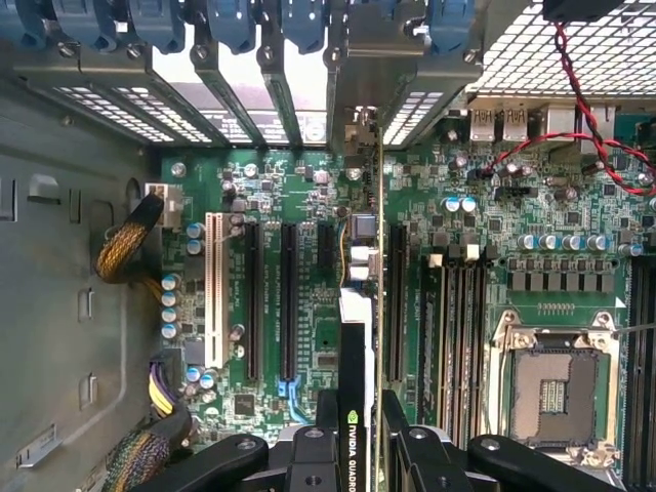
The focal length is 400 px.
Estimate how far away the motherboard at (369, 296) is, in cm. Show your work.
True size ≈ 27.1 cm
Endpoints: (163, 286), (628, 310)
Size in the image = √((628 - 163)² + (310 - 286)²) = 466 px
Distance from the camera = focal length · true size / size in the image = 400 · 27.1 / 466 = 23.3 cm
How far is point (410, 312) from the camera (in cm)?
23.6
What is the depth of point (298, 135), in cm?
20.5
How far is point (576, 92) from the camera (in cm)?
12.0
